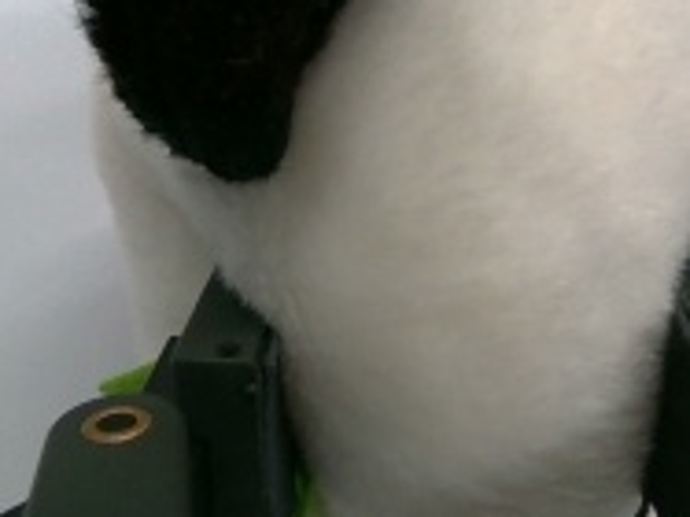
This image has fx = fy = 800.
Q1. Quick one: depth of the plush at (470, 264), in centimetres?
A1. 7.6 centimetres

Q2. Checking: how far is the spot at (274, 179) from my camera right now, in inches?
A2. 3.1 inches

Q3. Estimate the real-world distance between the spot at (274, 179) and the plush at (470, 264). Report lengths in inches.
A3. 0.8 inches

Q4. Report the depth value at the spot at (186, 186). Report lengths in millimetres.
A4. 91 millimetres

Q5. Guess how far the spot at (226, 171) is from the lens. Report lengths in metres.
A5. 0.078 metres

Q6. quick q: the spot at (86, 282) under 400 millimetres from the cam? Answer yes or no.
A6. yes

